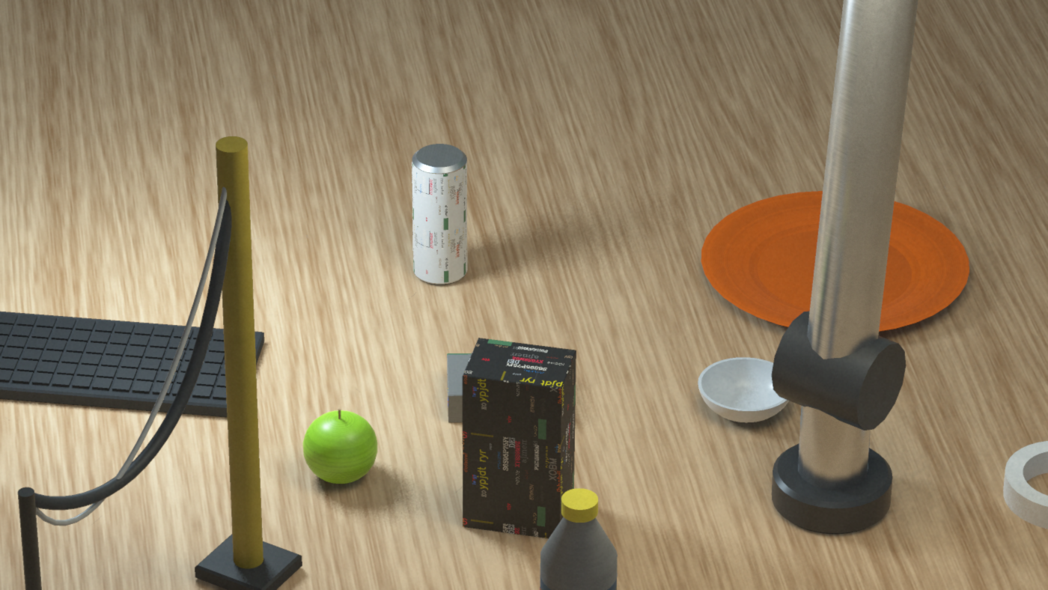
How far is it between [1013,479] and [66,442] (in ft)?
2.83

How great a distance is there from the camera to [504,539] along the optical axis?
11.218 ft

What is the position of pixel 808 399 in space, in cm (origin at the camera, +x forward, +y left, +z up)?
(337.9, -24.9, -9.1)

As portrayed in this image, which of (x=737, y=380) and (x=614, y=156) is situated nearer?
(x=737, y=380)

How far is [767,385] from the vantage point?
3.61 m

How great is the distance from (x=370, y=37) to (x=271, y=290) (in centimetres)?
51.7

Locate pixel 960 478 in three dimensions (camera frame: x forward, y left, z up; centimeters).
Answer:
(350.2, -39.6, -16.6)

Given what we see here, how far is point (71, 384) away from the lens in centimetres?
359.6

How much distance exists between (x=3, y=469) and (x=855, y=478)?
2.531 feet

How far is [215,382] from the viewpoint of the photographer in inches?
141.72

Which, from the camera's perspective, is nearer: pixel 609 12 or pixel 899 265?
pixel 899 265

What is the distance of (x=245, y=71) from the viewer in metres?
4.13

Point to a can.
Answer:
(439, 214)

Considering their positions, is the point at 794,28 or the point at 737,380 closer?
the point at 737,380

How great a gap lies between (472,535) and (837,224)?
0.43 m

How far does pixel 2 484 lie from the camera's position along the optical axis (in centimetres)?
348.4

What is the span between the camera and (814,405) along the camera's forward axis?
3379mm

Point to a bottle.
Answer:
(579, 548)

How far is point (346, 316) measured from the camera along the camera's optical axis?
12.214 feet
